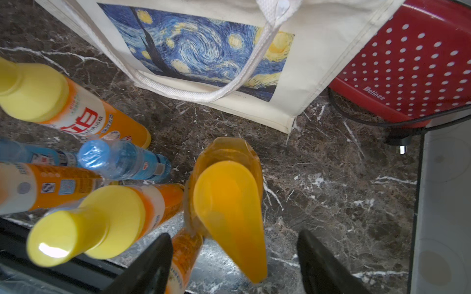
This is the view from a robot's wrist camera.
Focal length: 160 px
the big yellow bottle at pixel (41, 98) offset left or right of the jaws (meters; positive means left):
0.176
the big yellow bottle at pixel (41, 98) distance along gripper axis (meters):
0.086
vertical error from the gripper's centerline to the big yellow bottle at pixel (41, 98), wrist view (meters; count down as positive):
-0.057
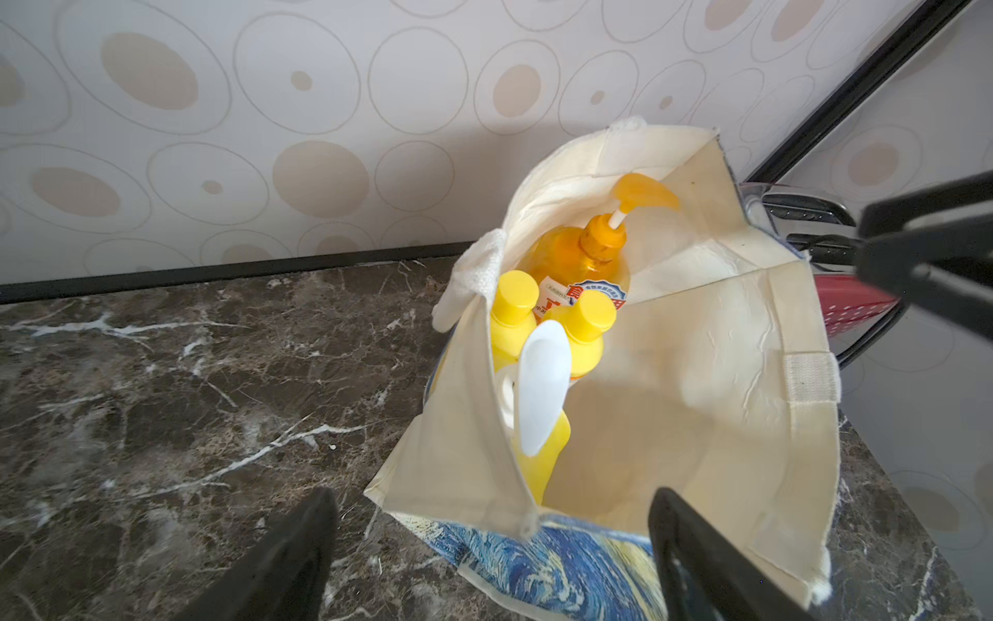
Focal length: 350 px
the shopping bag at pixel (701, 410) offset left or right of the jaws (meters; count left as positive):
-0.203
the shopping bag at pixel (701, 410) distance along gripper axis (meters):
0.197
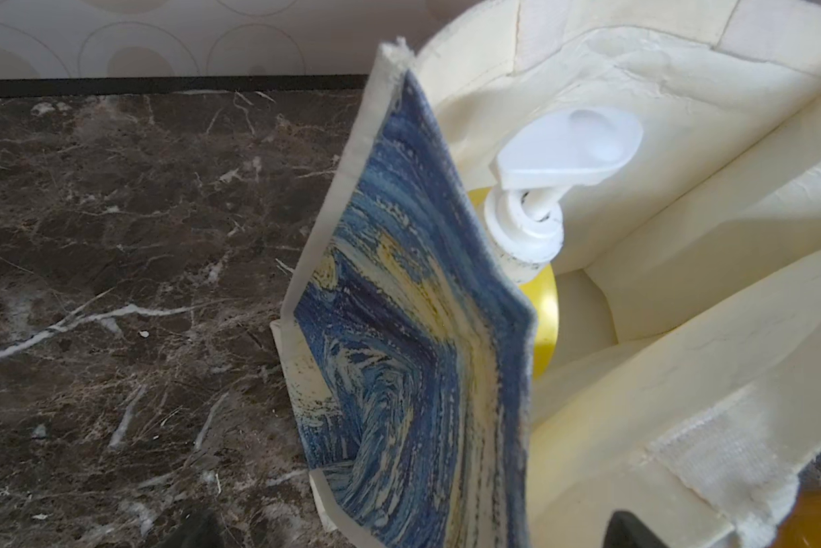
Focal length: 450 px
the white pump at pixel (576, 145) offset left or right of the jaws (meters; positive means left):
-0.048
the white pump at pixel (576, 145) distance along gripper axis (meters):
0.072
